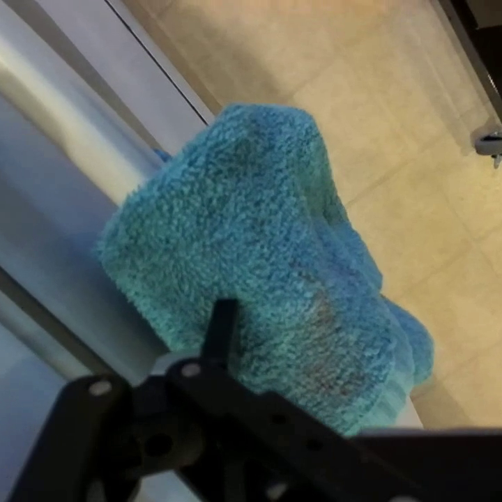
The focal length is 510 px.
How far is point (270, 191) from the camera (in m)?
0.169
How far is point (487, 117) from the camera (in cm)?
91.1
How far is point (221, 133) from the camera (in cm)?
16.4
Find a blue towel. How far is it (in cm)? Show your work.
Location: (233, 229)
Endpoints: (176, 156), (395, 418)
Span in pixels = √((395 − 176)² + (418 − 156)²) = 341 px
Actual span ≈ 11.1 cm
Depth = focal length × actual span ÷ span in pixels = 510 × 11.1 ÷ 341 = 16.6 cm
